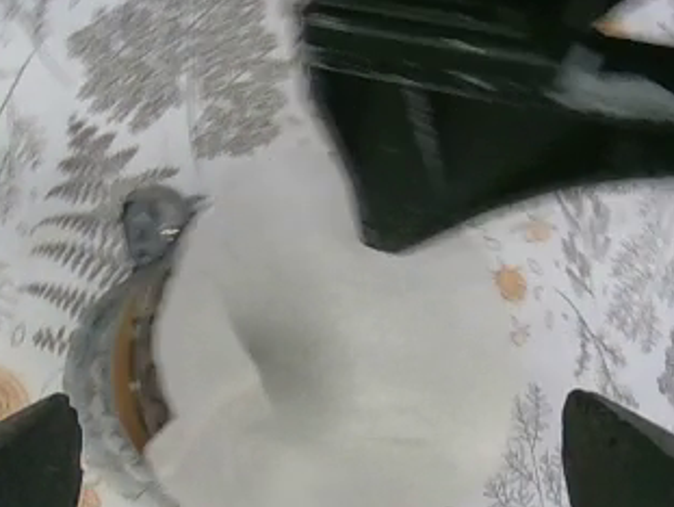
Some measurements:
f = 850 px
Q: I need the actual distance from the spot at pixel (211, 228) to the spot at pixel (202, 319), not the on-screen one.
(1) 2.4 cm (2) 4.9 cm
A: (1) 2.4 cm
Q: The spot at pixel (540, 421) or the spot at pixel (100, 100), farther from camera?
(1) the spot at pixel (540, 421) (2) the spot at pixel (100, 100)
A: (1) the spot at pixel (540, 421)
Q: Camera-to-spot at pixel (29, 239) range?
(1) 37.2 cm (2) 9.8 cm (3) 72.6 cm (4) 19.1 cm
A: (1) 37.2 cm
Q: how far between the spot at pixel (540, 421) and the spot at pixel (74, 131)
(1) 6.5 cm (2) 13.6 cm (3) 28.5 cm
A: (3) 28.5 cm
Q: How far away does the spot at pixel (280, 230) sit from the point where this was shot?
(1) 8.1 cm (2) 11.6 cm (3) 16.7 cm (4) 24.0 cm
A: (4) 24.0 cm
Q: Nearer to camera: the spot at pixel (202, 319), or the spot at pixel (74, 131)?
(1) the spot at pixel (202, 319) (2) the spot at pixel (74, 131)
A: (1) the spot at pixel (202, 319)
